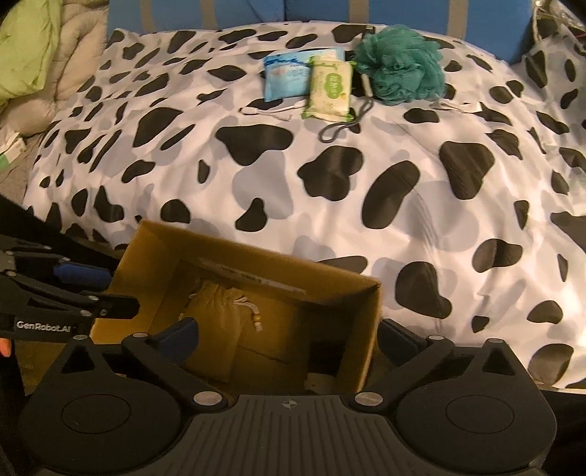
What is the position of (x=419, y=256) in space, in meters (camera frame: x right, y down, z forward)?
(0.127, 0.002, 0.247)

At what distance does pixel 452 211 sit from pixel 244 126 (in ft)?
0.91

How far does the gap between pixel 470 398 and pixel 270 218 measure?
0.845 feet

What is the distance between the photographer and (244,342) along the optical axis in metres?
0.36

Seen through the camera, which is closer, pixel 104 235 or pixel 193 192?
pixel 193 192

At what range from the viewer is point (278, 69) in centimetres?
34.3

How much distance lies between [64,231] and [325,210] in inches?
21.39

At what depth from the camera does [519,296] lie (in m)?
0.21

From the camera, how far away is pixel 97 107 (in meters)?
0.46

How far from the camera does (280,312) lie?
36.7 centimetres

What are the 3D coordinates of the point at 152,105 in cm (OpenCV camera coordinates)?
(-25.8, -28.1, 41.6)

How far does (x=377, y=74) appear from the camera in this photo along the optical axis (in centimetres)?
30.1

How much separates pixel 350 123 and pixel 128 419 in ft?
1.16

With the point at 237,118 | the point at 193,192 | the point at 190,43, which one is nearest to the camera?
the point at 193,192

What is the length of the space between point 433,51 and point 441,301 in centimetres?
31.5

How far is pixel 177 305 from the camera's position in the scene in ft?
1.17

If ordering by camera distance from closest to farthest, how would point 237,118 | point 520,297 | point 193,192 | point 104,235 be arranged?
1. point 520,297
2. point 193,192
3. point 237,118
4. point 104,235

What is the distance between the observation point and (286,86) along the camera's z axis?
0.35 meters

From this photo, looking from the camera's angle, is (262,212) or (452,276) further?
(262,212)

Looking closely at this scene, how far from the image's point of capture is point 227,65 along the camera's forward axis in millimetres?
430

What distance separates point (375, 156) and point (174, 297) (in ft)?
1.01

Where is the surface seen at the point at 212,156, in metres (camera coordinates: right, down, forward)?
(-0.095, -0.122, 0.319)

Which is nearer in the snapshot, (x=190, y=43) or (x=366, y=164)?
(x=366, y=164)
